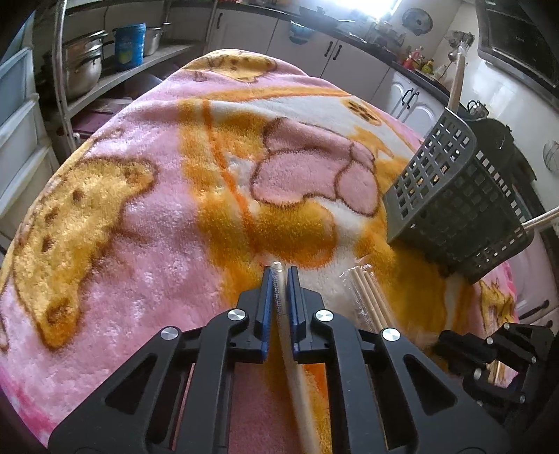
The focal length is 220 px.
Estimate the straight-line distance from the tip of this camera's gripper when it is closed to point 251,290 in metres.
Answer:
0.034

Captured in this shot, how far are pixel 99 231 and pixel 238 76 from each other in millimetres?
318

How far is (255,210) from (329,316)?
9.2 cm

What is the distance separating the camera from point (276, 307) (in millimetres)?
111

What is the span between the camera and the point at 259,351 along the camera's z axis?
65 mm

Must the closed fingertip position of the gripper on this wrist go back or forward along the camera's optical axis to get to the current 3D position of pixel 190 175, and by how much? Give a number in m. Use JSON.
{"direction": "forward", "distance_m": 0.019}

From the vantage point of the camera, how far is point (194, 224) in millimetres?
129

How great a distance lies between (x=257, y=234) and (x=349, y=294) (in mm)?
73

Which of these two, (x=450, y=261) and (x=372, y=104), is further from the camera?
(x=372, y=104)

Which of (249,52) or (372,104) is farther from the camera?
(372,104)

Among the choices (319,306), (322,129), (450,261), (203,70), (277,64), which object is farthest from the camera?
(277,64)

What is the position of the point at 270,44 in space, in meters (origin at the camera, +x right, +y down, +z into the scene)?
(-0.056, -1.171, 1.052)

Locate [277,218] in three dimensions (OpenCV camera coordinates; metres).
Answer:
(-0.001, -0.003, 0.150)

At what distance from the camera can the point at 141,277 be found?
0.328 feet

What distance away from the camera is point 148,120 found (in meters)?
0.171

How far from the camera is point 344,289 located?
0.443 feet

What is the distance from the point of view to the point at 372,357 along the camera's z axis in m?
0.063

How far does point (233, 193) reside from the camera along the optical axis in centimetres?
15.2

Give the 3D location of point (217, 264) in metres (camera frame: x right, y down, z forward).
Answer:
(-0.036, 0.024, 0.120)

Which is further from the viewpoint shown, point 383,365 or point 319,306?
point 319,306

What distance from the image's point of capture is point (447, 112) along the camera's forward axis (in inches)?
5.07

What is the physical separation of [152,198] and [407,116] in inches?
48.75

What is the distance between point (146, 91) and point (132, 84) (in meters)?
0.095

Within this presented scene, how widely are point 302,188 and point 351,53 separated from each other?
1470 mm

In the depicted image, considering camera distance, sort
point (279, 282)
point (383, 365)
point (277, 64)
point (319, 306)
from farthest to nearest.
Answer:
point (277, 64) > point (279, 282) > point (319, 306) > point (383, 365)

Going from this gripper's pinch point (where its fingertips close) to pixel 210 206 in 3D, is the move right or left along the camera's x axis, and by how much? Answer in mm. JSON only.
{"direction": "left", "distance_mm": 46}

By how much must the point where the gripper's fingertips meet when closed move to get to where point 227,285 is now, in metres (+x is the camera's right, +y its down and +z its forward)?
(-0.028, 0.001, -0.016)
